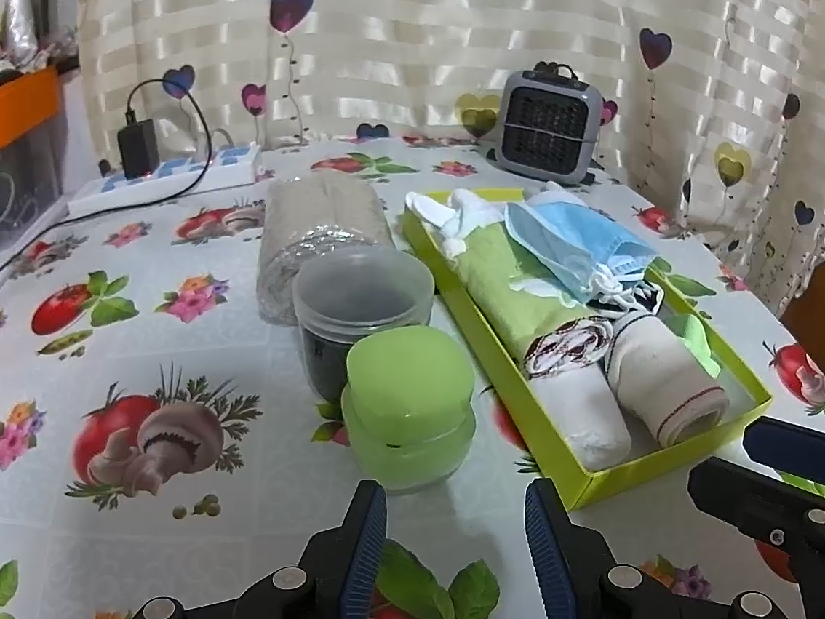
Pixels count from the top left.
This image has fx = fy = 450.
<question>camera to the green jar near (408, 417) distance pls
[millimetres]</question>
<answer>Relative to the camera, the green jar near (408, 417) sits at a depth of 161 mm.</answer>
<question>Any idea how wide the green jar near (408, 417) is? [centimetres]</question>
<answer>Edge to edge, the green jar near (408, 417) spans 5.5 cm.</answer>
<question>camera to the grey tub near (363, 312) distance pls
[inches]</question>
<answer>In camera coordinates, the grey tub near (363, 312) has a depth of 7.8 in.</answer>
